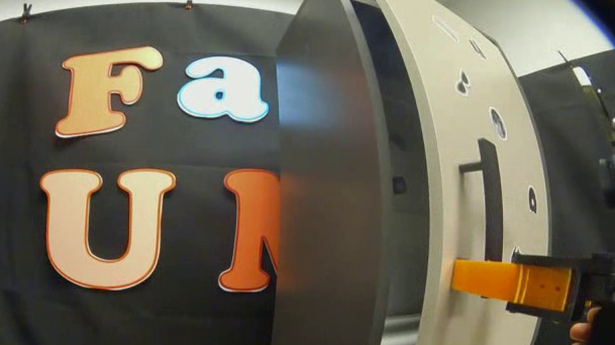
the spot at pixel 146,207 to the grey cabinet near 331,207 depth separation (mm) = 193
closer one (the spot at pixel 87,40, the spot at pixel 307,318) = spot at pixel 307,318
the spot at pixel 151,66 depth value (mm) = 763
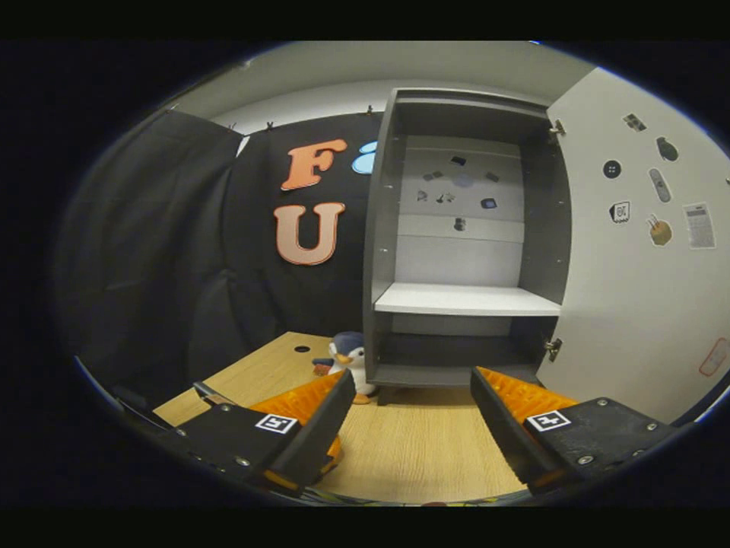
the spot at pixel 497,148 to the cabinet near 464,301 depth separation (mm) = 146
closer one (the spot at pixel 460,457, the spot at pixel 258,129) = spot at pixel 460,457
the spot at pixel 588,159 depth value (mm) = 234
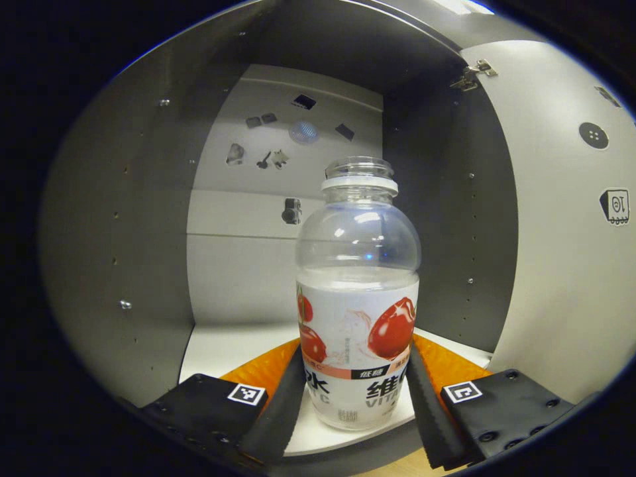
closer one (the bottle near 356,311, the spot at pixel 256,172) = bottle near 356,311
the spot at pixel 197,169 depth value (mm) = 303
